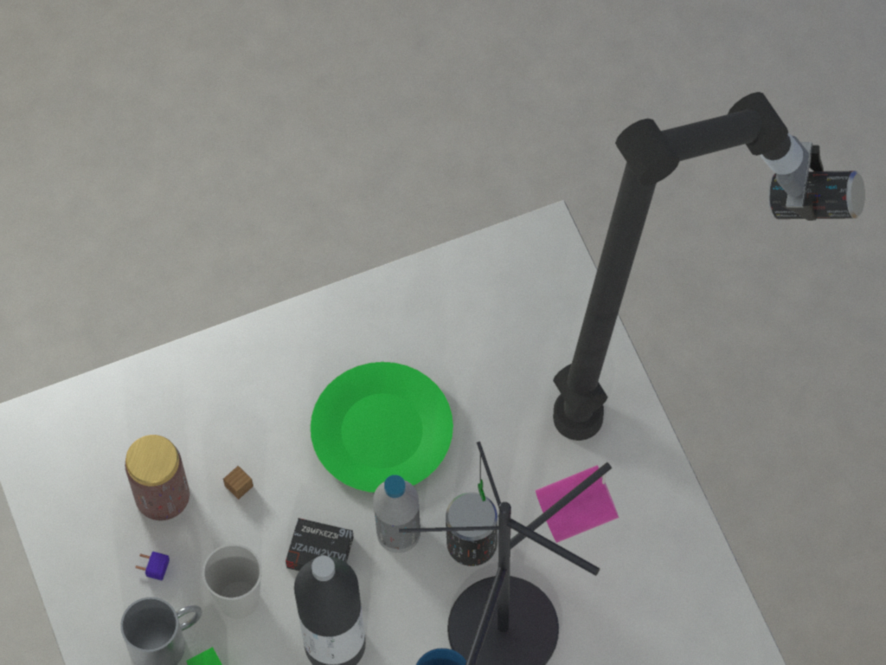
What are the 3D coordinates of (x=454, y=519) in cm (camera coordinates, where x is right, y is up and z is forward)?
(1.7, -26.5, 382.3)

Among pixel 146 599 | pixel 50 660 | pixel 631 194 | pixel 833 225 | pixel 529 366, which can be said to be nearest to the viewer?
pixel 631 194

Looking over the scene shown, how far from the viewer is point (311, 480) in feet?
13.03

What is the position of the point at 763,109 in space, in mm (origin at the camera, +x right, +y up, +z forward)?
(419, 291, 3529)

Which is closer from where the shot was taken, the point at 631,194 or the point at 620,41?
the point at 631,194

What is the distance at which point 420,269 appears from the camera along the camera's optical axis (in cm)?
412.1

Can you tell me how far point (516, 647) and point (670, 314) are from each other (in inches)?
50.20

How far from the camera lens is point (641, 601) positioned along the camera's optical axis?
12.738 feet

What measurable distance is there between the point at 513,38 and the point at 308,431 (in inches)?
57.82

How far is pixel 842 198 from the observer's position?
3.69m

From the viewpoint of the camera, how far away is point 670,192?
5.09 meters

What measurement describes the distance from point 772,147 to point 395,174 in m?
1.64

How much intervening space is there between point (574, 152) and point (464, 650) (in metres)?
1.53

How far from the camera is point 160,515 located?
12.873ft

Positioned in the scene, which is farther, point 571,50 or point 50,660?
point 571,50

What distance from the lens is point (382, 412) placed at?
13.167ft

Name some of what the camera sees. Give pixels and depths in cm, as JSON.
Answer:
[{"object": "bottle", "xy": [330, 612], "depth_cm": 362.8}, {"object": "plate", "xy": [381, 425], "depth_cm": 400.4}]

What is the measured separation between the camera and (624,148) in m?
3.35
